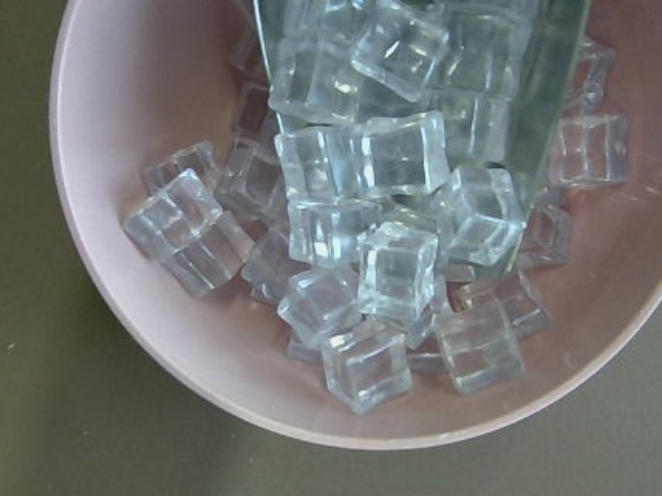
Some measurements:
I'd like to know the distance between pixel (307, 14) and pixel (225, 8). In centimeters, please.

Approximately 6.3 centimeters

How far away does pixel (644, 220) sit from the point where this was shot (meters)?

Approximately 0.238 meters

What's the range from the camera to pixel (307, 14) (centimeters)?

Approximately 22.6 centimeters

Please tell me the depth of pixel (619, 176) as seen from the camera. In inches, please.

Approximately 9.9 inches

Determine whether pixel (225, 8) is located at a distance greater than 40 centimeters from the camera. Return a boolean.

False

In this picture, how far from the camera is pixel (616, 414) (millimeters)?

Approximately 313 millimeters

